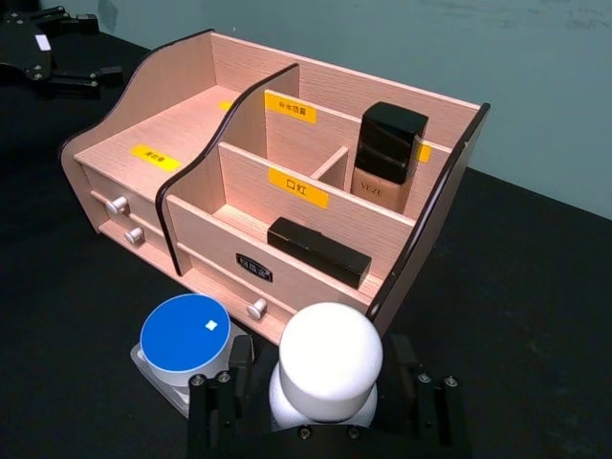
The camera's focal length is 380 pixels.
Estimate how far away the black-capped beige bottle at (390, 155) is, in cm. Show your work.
Actual span ≈ 4.1 cm
Edges: (357, 148), (417, 162)
Span in the image = sqrt((417 - 357)^2 + (162 - 148)^2) = 62 px
Distance from the camera = focal length * actual span / span in the image = 380 * 4.1 / 62 = 25.1 cm
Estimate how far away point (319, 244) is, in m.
0.27
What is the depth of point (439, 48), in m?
0.42
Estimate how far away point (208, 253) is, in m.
0.28
